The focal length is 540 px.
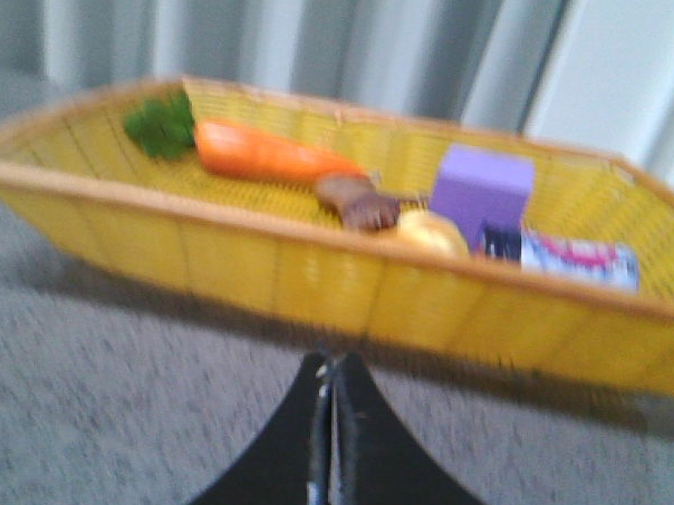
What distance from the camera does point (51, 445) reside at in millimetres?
195

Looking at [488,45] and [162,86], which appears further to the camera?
[488,45]

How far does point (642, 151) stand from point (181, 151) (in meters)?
0.529

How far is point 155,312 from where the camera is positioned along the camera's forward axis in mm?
270

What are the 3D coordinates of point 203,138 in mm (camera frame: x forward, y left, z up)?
(419, 103, 88)

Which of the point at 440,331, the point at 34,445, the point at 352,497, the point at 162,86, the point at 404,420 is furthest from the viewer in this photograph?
the point at 162,86

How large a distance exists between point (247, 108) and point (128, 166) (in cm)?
13.2

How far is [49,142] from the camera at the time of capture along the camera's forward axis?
30.7 cm

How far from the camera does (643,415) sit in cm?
26.5

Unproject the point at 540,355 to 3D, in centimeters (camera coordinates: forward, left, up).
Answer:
(25.2, -9.3, -4.7)

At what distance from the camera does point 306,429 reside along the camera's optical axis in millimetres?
82

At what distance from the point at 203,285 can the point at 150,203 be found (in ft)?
0.196

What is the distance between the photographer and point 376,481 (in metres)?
0.069

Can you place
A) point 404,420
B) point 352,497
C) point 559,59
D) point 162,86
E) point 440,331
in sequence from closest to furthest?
point 352,497 → point 404,420 → point 440,331 → point 162,86 → point 559,59

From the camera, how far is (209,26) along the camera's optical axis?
0.639 metres

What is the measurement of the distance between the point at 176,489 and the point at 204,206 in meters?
0.105

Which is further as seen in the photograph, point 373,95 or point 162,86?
point 373,95

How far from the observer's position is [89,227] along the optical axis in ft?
0.822

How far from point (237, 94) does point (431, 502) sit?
45.1 cm

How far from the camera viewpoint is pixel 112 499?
0.181 meters

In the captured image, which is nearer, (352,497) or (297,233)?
(352,497)

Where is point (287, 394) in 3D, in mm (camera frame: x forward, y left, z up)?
(94, 8, -24)

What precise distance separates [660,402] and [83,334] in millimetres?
279
